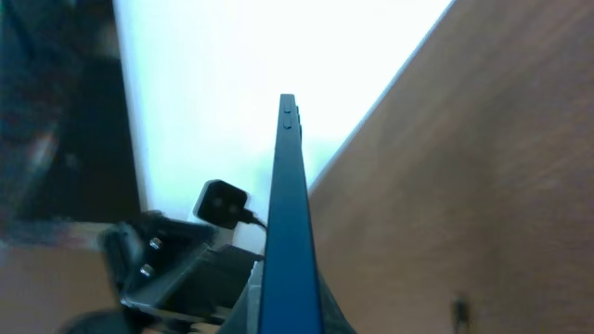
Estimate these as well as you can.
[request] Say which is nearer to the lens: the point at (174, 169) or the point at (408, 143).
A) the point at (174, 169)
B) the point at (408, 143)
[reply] B) the point at (408, 143)
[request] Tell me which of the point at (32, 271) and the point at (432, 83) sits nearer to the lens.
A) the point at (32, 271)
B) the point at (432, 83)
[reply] B) the point at (432, 83)
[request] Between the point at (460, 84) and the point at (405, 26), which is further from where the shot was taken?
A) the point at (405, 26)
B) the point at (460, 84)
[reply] A) the point at (405, 26)
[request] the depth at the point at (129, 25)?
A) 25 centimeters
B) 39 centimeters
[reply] B) 39 centimeters
